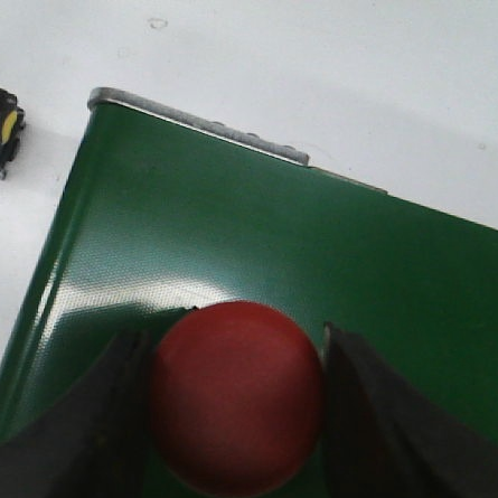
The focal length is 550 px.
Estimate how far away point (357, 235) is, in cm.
20.0
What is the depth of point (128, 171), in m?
0.188
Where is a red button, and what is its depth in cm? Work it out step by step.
Pixel: (236, 375)
Edge pixels: (236, 302), (236, 497)
Size in pixels = 497 - 302 = 195 px
Physical size ≈ 4.0 cm
Distance from the camera = focal length × physical size / size in pixels = 550 × 4.0 / 195 = 11.3 cm
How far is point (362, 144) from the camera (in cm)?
28.4
